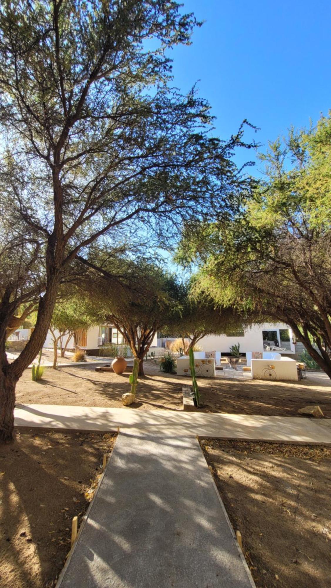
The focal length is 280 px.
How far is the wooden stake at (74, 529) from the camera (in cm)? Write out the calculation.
Edge pixels: (73, 517), (71, 546)
Physical size ≈ 25.8 cm
Size in the image = √((73 - 71)² + (546 - 517)²) = 29 px
Distance from the camera = focal length · physical size / size in the image = 280 · 25.8 / 29 = 249.1 cm
